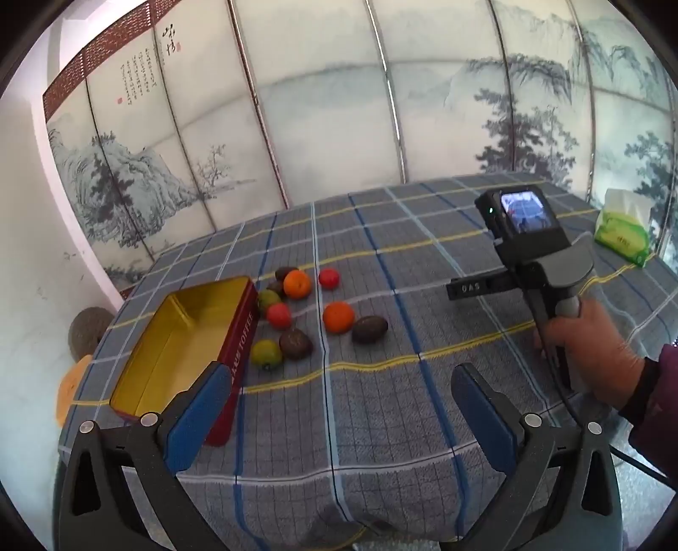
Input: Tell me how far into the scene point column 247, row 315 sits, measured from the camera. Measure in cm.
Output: Its depth is about 32.7 centimetres.
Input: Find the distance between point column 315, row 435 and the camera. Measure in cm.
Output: 21.1 centimetres from the camera.
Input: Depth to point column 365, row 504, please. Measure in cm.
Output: Point column 365, row 504 sits about 15.2 centimetres away.
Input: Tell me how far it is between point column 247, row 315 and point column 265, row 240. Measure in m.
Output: I get 0.291 metres.
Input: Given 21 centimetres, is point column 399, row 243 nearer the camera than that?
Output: nope
